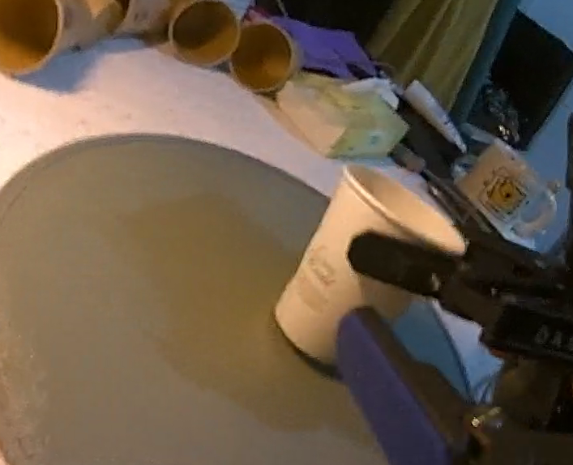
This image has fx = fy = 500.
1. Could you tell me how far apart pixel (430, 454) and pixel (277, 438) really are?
Approx. 13.3 cm
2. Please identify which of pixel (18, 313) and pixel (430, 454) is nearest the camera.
Pixel (430, 454)
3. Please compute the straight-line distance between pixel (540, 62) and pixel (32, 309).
Approx. 201.5 cm
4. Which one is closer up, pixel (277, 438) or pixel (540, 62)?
Pixel (277, 438)
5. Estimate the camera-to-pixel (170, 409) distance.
Approx. 18.3 cm
